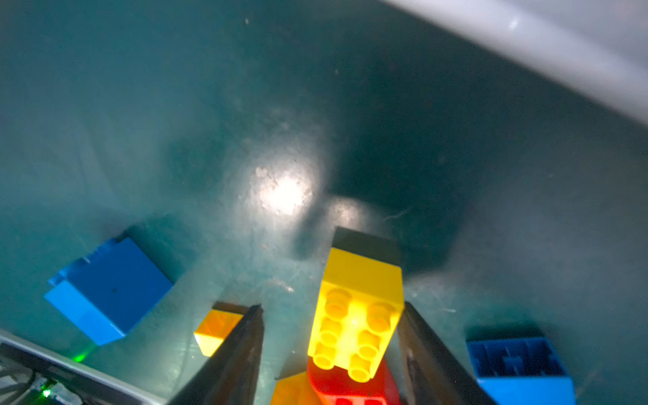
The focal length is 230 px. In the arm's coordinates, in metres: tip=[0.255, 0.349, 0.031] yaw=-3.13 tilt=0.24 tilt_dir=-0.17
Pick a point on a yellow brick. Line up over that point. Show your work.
Yellow brick: at (358, 315)
Spot straight below the gripper: (324, 325)
Error right in the image ≈ 0.014 m
Error up in the image ≈ 0.011 m
Image right, in the arm's axes = (cos(yaw), sin(yaw)) = (cos(-3.13), sin(-3.13)) = (-1.000, -0.012)
Image up, in the arm's axes = (-sin(yaw), cos(yaw)) = (0.012, -1.000)
Move = error right * image right + error up * image up = 0.014 * (-1.000, -0.012) + 0.011 * (0.012, -1.000) = (-0.014, -0.011) m
New position = tip + move = (0.255, 0.349) + (-0.014, -0.011) = (0.241, 0.338) m
Distance to move = sqrt((-0.014)^2 + (-0.011)^2) = 0.018 m
Lined up already (within 0.02 m)? 0.018 < 0.02, so yes
